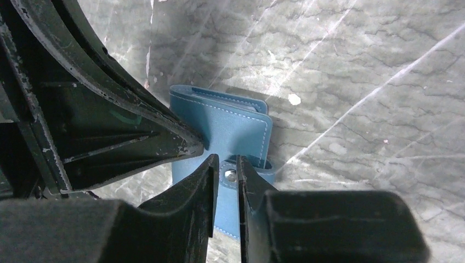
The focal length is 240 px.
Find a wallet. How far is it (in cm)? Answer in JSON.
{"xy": [228, 117], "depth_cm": 15.1}
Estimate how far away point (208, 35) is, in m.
0.156
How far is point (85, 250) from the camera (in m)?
0.030
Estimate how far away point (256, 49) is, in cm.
14.5
